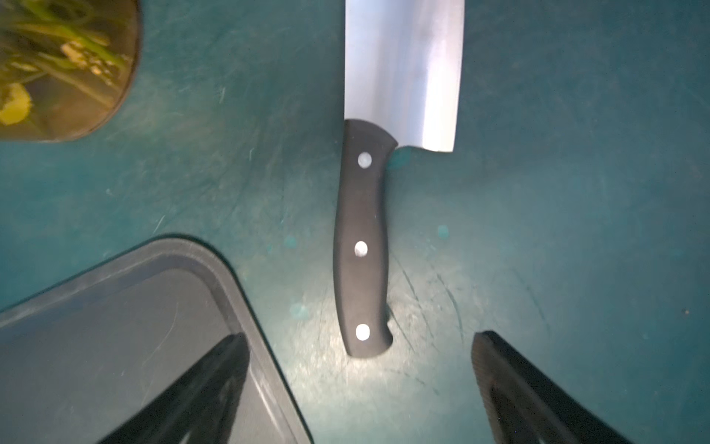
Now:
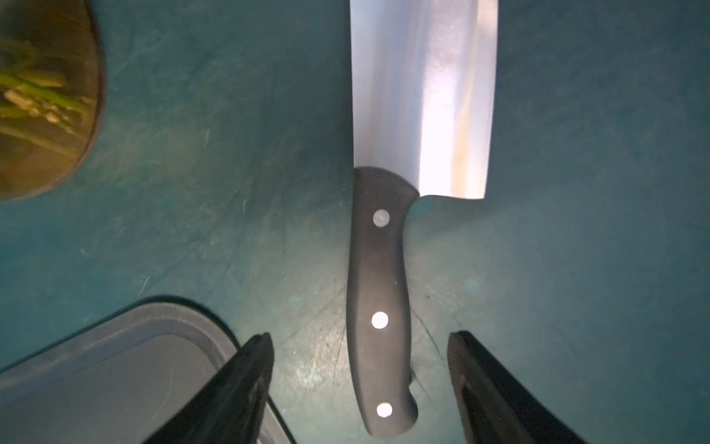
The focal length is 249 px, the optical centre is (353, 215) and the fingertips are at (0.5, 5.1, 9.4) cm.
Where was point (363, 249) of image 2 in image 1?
[348, 187]
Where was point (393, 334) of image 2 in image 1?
[372, 262]
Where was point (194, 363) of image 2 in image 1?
[198, 296]
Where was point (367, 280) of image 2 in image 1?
[351, 214]
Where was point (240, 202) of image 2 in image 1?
[247, 151]
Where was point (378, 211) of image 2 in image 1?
[362, 154]
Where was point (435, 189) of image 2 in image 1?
[411, 141]
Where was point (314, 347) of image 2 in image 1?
[305, 285]
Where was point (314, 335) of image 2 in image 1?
[305, 274]
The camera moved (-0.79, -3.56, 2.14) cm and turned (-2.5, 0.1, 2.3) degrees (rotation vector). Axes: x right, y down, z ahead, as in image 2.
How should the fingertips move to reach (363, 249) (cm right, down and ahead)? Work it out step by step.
In image 1: (348, 187)
Lens distortion: small
With the camera's turn undone = (348, 187) rotated by (2.5, -0.1, -2.3) degrees = (346, 176)
Disparity in y = 176 - 249 = -73 px
Pixels from centre = 176 - 215 = -39 px
Depth = (focal length · move down - pixels from centre · move ahead) / disparity = (249 · (-3.56) - (-39) · 2.14) / (-73) = (-886.44 - (-83.46)) / (-73) = -802.98 / (-73) = 11.0 cm
Right of the camera = (x - centre x) · depth / focal length = (363 - 353) · 11.0 / 249 = 0.4 cm
Down from the camera = (y - centre y) · depth / focal length = (249 - 215) · 11.0 / 249 = 1.5 cm
Offset = (right, down, depth) - fingertips = (0.4, 1.5, 11.0) - (0.5, 5.1, 9.4) = (-0.1, -3.6, 1.6) cm
Would the fingertips close on that exact spot? no
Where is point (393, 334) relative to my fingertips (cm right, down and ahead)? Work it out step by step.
In image 1: (372, 262)
Lens distortion: small
With the camera's turn undone = (372, 262) rotated by (2.5, -0.1, -2.3) degrees = (373, 250)
Disparity in y = 250 - 334 = -84 px
Pixels from centre = 250 - 215 = 35 px
Depth = (focal length · move down - pixels from centre · move ahead) / disparity = (249 · (-3.56) - 35 · 2.14) / (-84) = (-886.44 - 74.9) / (-84) = -961.34 / (-84) = 11.4 cm
Right of the camera ≈ 1.8 cm
Down from the camera ≈ 5.1 cm
Offset = (right, down, depth) - fingertips = (1.8, 5.1, 11.4) - (0.5, 5.1, 9.4) = (1.3, 0.0, 2.0) cm
Would the fingertips close on that exact spot? no
